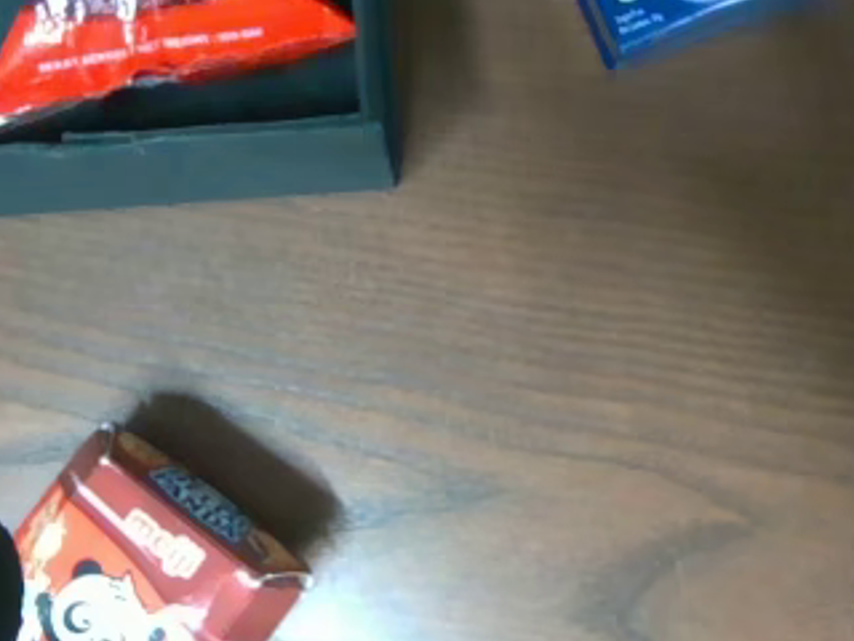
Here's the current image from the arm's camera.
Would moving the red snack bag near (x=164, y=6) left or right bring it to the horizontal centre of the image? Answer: right
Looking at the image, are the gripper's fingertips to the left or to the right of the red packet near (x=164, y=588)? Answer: right
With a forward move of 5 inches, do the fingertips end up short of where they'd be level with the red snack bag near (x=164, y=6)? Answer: yep
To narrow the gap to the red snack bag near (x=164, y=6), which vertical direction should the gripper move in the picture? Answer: up
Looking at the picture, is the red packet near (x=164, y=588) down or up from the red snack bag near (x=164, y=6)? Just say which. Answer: down
